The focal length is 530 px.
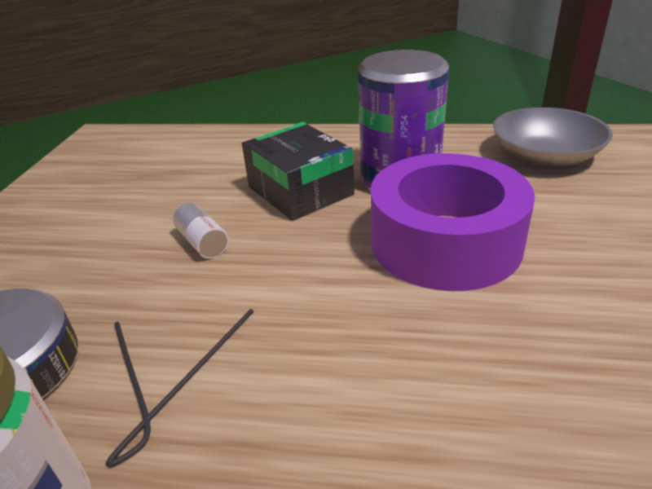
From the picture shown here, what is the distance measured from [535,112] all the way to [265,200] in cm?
29.3

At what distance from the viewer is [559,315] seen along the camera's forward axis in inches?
13.36

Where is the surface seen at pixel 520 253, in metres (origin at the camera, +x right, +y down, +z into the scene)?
(0.137, 0.006, 0.371)

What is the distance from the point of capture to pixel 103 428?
0.29 meters

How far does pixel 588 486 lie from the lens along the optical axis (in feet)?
0.81

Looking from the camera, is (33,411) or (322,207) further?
(322,207)

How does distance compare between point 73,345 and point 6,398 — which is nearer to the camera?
point 6,398

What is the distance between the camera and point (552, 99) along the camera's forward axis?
2.46 meters

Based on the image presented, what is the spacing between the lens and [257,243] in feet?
1.40

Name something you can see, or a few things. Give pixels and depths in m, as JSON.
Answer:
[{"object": "battery", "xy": [200, 231], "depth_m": 0.400}, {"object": "bowl", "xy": [551, 135], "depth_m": 0.536}]

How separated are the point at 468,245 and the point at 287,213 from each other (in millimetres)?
168

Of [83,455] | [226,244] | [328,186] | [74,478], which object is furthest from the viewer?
[328,186]

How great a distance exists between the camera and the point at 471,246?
341 mm

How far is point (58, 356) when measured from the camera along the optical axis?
31.0cm

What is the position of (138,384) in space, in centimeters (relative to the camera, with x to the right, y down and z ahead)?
(-11.1, 8.3, 31.2)

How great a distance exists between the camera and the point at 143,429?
0.29 m

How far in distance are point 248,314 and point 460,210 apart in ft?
0.64

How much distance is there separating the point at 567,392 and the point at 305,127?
0.32 metres
